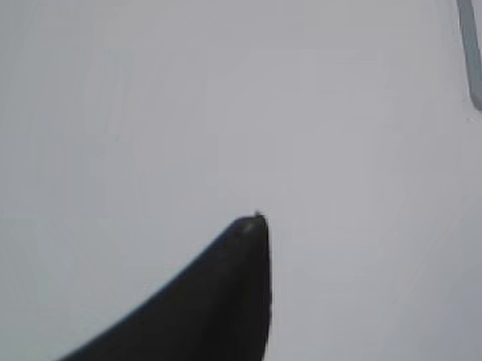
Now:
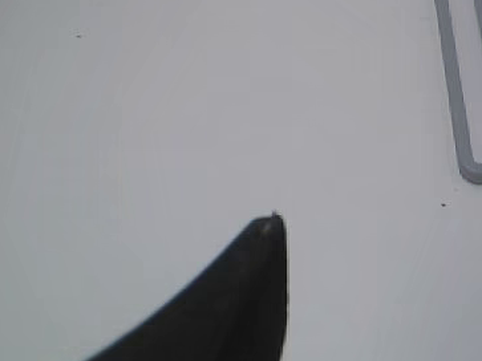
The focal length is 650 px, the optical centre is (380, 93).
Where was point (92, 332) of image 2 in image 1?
[120, 268]
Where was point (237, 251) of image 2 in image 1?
on the gripper
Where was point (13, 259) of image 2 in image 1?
[39, 200]
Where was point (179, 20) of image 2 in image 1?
out of view
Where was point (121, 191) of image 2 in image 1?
[136, 130]
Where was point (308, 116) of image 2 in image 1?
[317, 47]
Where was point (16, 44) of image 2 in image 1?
out of view
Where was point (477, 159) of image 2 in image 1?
out of view
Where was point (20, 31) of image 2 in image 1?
out of view
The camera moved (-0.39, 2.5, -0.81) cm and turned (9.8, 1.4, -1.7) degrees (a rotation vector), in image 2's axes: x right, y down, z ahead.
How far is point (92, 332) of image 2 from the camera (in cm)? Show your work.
Same point in image 1: (120, 268)
Lens distortion: small
Corrected for the turn = (120, 268) rotated by (-9.8, -1.4, 1.7) degrees = (77, 388)
Parallax in y = 388 − 332 = 56 px
Pixels from centre = 388 − 93 = 295 px
Depth = (focal length × move down − pixels from centre × move ahead) / parallax = (650 × 2.5 − 295 × (-0.81)) / 56 = (1625 − (-238.95)) / 56 = 1863.95 / 56 = 33.3 cm
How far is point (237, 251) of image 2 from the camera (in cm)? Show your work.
Same point in image 1: it moves with the camera, so can't triangulate
Depth by eye ≈ 10.0 cm
